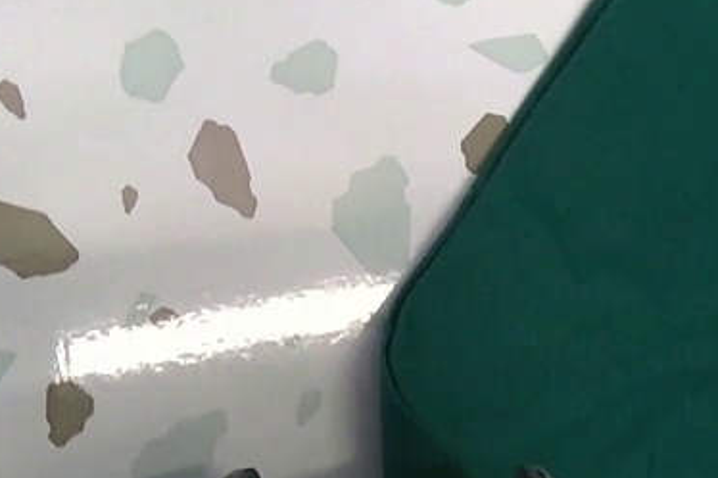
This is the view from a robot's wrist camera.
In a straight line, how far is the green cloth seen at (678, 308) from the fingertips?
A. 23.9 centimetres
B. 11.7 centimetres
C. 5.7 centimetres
B
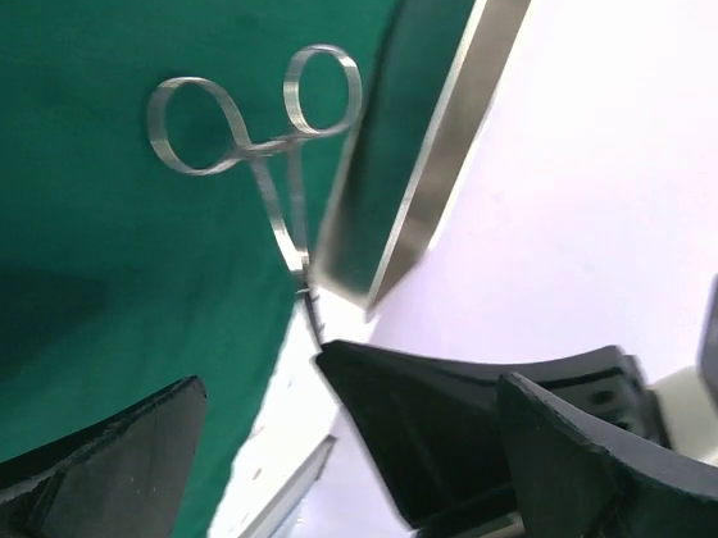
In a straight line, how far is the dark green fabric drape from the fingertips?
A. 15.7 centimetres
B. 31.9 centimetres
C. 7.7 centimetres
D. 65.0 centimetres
C
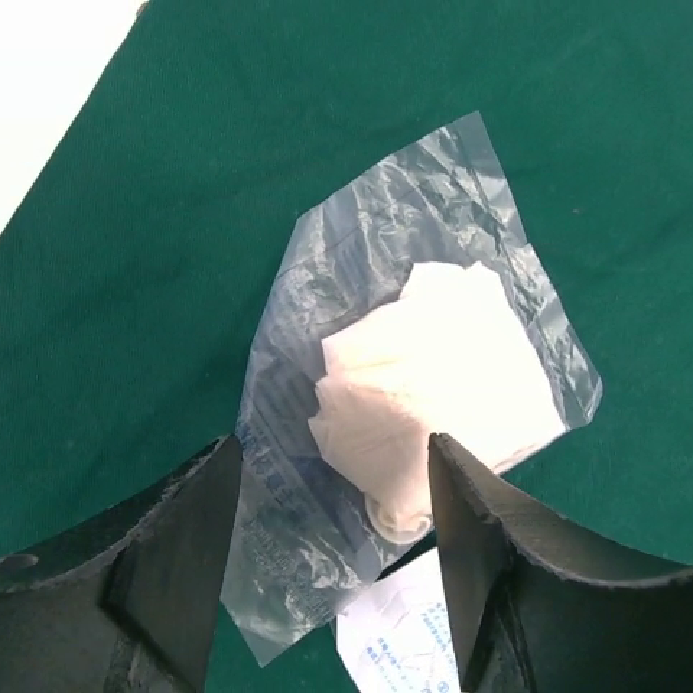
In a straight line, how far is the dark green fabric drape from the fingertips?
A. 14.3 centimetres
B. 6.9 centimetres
A
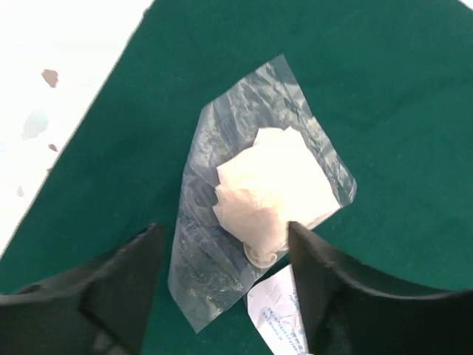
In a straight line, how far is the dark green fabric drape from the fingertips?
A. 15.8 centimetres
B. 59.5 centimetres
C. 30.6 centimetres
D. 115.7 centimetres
A
